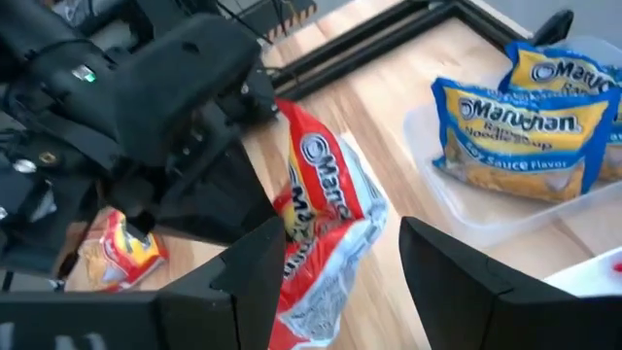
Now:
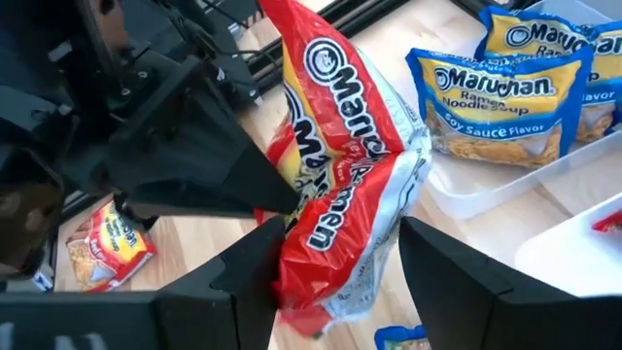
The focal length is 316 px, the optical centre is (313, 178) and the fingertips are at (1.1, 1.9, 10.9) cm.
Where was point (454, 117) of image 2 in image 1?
[475, 146]
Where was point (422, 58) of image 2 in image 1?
[447, 88]
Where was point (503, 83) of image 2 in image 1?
[528, 117]
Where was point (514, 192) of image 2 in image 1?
[533, 225]
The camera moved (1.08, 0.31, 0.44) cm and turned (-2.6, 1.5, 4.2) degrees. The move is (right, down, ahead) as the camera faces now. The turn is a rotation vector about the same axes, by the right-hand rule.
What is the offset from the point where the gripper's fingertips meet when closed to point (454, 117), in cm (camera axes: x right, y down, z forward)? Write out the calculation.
Match in image 1: (475, 146)
Lens distortion: small
With the camera's turn undone = (475, 146) rotated by (2.6, -1.5, -4.2) degrees = (462, 121)
Parallax in x = 462 − 454 = 8 px, too small to triangulate
Depth ≈ 29.4 cm
Right of the camera = (x − centre x) × depth / focal length = (454 − 313) × 29.4 / 316 = 13.1 cm
Down from the camera = (y − centre y) × depth / focal length = (117 − 178) × 29.4 / 316 = -5.7 cm
From the fingertips = (right, down, depth) − fingertips = (13.1, -5.7, 29.4) − (1.1, 1.9, 10.9) = (12.0, -7.6, 18.5) cm
Between the fingers? no
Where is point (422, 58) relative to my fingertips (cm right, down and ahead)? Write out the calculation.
Match in image 1: (447, 88)
Lens distortion: small
With the camera's turn undone = (447, 88) rotated by (2.6, -1.5, -4.2) degrees = (432, 64)
Parallax in x = 432 − 422 = 10 px
Pixels from centre = 432 − 313 = 119 px
Depth = (focal length × move right − pixels from centre × move ahead) / parallax = (316 × 1.08 − 119 × 0.44) / 10 = (341.28 − 52.36) / 10 = 288.92 / 10 = 28.9 cm
Right of the camera = (x − centre x) × depth / focal length = (422 − 313) × 28.9 / 316 = 10.0 cm
Down from the camera = (y − centre y) × depth / focal length = (58 − 178) × 28.9 / 316 = -11.0 cm
From the fingertips = (right, down, depth) − fingertips = (10.0, -11.0, 28.9) − (1.1, 1.9, 10.9) = (8.9, -12.9, 18.0) cm
Between the fingers? no
